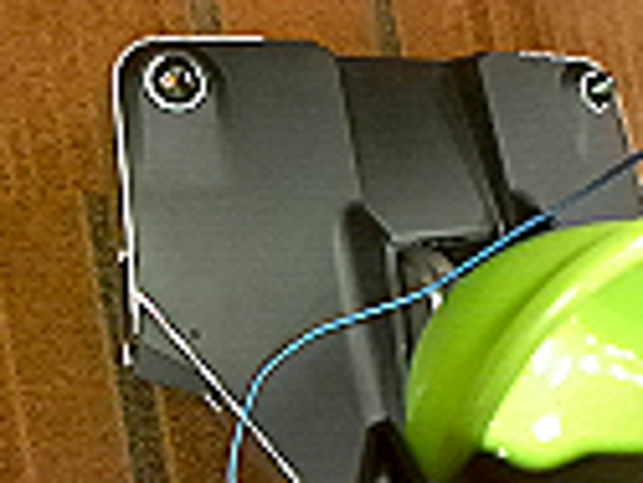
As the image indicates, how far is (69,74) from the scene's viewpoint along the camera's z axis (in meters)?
0.688

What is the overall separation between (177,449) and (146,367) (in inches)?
13.73

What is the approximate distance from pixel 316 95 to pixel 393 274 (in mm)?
206

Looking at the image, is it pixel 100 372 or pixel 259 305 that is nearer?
pixel 259 305

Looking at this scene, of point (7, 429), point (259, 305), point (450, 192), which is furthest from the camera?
point (7, 429)

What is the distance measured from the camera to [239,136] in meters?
0.463

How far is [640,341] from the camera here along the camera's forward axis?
14.7cm

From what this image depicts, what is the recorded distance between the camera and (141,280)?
1.362 ft

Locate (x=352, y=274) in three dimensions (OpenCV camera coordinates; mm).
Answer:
(31, 33, 462)

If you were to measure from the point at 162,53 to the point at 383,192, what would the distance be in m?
0.267

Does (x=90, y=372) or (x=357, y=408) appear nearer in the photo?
(x=357, y=408)

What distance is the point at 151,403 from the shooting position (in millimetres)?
686

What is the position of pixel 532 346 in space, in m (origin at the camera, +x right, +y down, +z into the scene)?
(0.050, 0.025, 0.111)

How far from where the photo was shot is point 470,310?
5.17 inches

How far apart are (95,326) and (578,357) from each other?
2.202 ft

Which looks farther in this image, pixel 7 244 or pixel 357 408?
pixel 7 244

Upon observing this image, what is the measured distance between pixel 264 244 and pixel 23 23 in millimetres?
540

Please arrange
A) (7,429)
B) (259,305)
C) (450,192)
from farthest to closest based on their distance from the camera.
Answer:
(7,429), (450,192), (259,305)

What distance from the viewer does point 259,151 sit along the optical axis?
466 mm

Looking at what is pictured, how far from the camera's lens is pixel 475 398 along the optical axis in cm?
11.4

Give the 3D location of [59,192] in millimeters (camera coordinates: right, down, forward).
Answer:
(-372, -69, 667)

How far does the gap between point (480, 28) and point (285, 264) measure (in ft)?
2.444

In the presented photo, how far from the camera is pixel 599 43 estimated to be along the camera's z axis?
1.014 m
